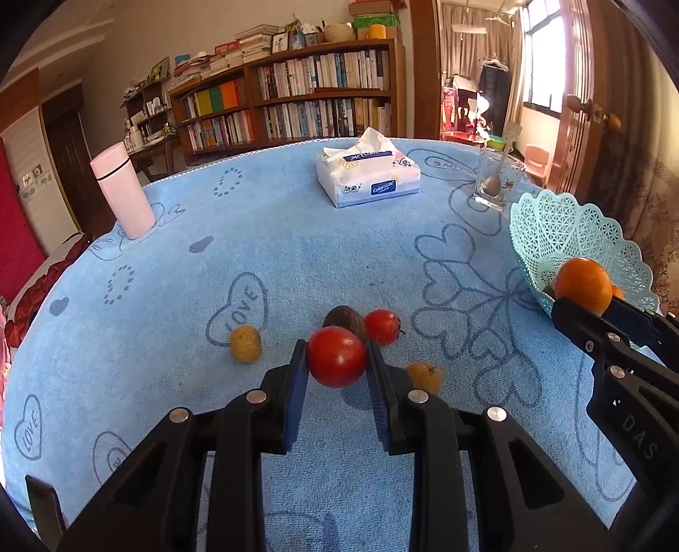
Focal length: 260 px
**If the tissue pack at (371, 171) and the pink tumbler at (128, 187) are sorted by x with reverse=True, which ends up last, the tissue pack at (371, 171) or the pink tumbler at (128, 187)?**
The pink tumbler.

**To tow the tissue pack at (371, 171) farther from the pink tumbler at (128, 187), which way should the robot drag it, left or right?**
Right.

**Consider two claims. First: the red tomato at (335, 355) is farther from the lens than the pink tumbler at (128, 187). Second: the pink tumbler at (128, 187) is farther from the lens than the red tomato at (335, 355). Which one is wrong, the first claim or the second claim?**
The first claim.

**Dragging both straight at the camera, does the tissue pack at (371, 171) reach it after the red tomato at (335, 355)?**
Yes.

